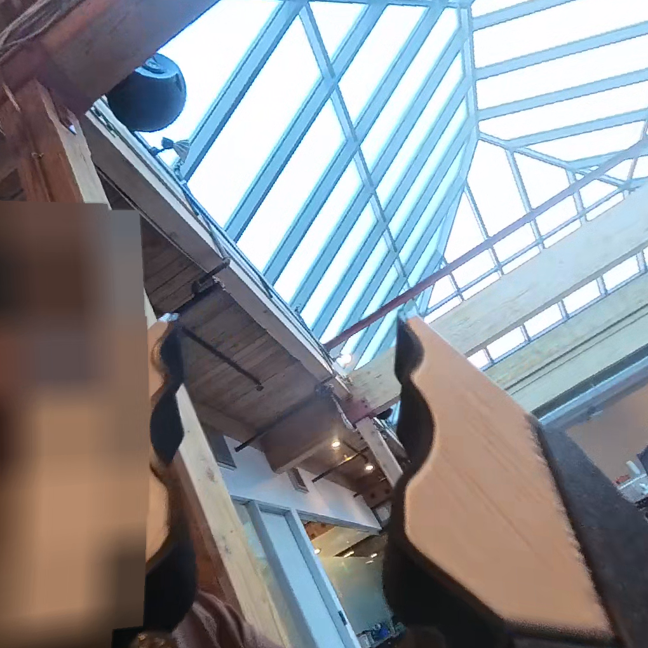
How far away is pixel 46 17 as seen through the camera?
5.978ft

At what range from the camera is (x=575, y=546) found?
0.236 feet

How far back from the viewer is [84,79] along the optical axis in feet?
6.214

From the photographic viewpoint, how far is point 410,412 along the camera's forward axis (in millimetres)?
102

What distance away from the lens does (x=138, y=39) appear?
74.71 inches

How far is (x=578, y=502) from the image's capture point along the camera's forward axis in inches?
3.13

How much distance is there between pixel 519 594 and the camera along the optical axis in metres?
0.064

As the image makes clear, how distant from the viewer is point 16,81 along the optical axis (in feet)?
5.922
